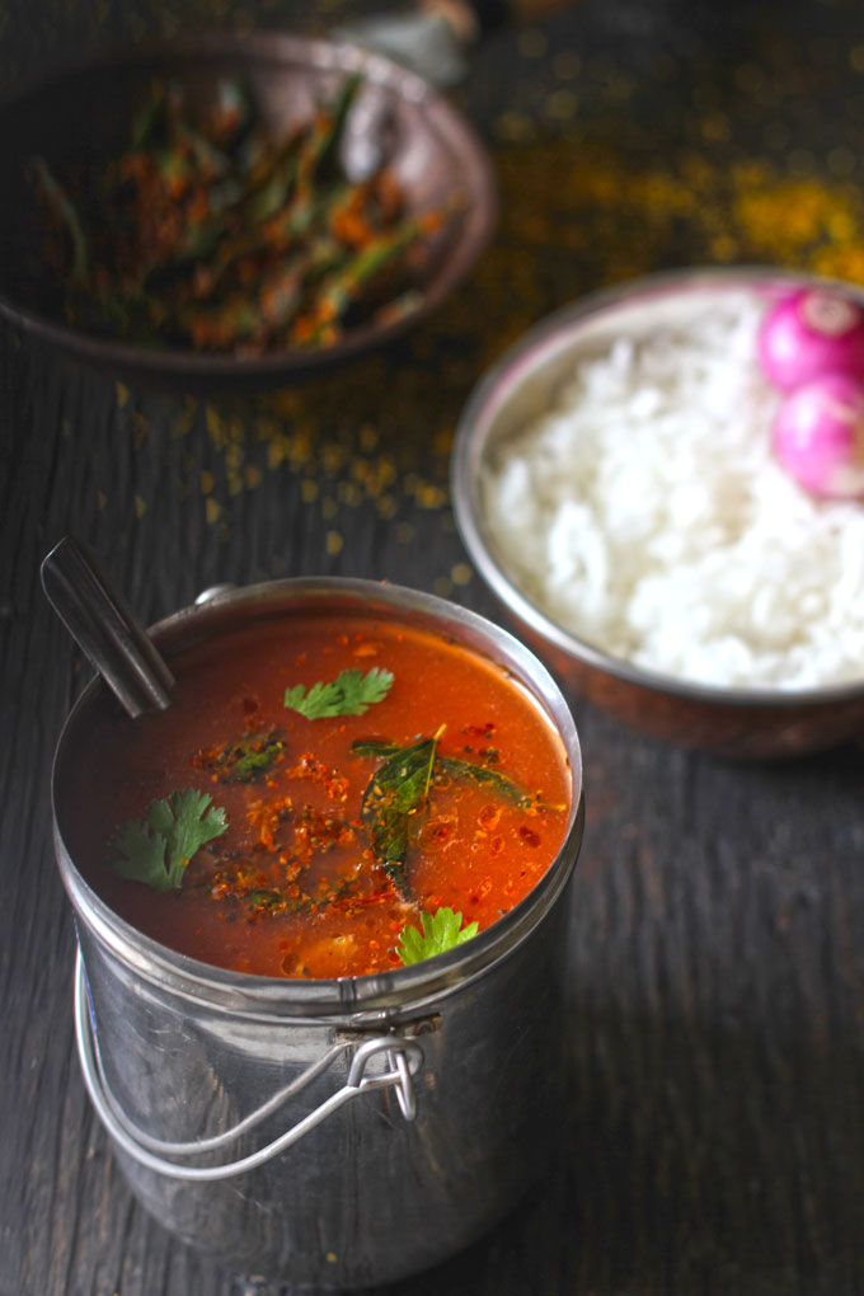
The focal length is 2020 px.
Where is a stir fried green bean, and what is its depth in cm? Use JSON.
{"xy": [229, 233], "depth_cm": 70.0}
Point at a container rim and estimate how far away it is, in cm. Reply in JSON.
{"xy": [342, 989], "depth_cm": 38.7}
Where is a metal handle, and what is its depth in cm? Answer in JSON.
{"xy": [153, 1147], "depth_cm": 45.6}
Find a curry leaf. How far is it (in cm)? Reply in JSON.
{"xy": [398, 803], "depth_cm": 43.1}
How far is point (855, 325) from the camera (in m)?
0.654
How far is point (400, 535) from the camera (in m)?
0.663
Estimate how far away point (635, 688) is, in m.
0.561
